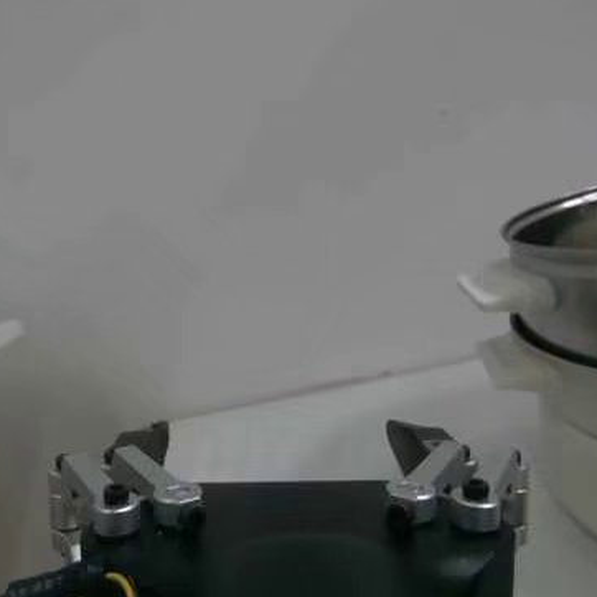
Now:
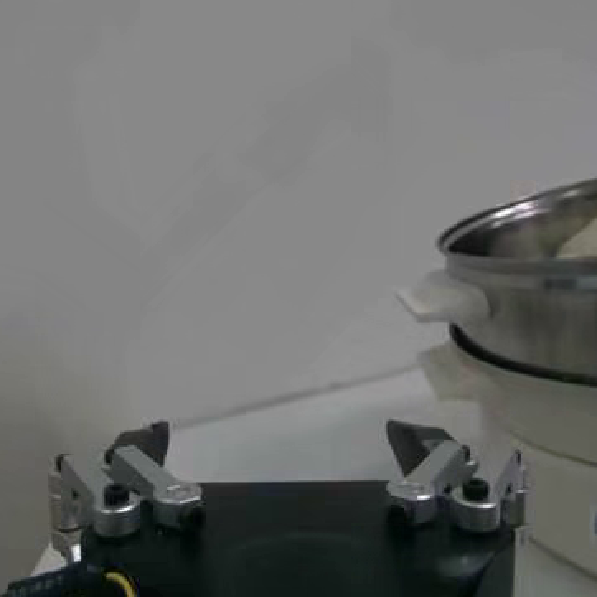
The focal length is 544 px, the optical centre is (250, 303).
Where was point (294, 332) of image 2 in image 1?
[347, 319]
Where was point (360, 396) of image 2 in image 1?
[412, 385]
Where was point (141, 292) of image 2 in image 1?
[197, 276]
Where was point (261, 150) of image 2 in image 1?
[320, 137]
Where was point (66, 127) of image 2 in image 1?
[130, 114]
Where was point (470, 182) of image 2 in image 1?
[535, 171]
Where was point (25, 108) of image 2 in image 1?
[92, 95]
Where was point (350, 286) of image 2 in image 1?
[405, 274]
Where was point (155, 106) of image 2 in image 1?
[217, 93]
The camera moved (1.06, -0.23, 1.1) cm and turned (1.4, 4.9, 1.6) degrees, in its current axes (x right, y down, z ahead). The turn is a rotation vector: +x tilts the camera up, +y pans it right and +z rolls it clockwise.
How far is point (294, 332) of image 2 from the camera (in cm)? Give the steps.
Same point in image 1: (347, 319)
Lens distortion: small
Corrected for the turn = (347, 319) rotated by (-1.4, -4.9, -1.6) degrees = (300, 330)
Shift in x = 300 − 294 = 6 px, too small to triangulate
Estimated depth ≈ 73.0 cm
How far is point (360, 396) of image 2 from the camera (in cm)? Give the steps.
Same point in image 1: (412, 385)
Lens distortion: small
Corrected for the turn = (412, 385) rotated by (-1.4, -4.9, -1.6) degrees = (365, 393)
Shift in x = 365 − 360 = 5 px, too small to triangulate
Estimated depth ≈ 69.5 cm
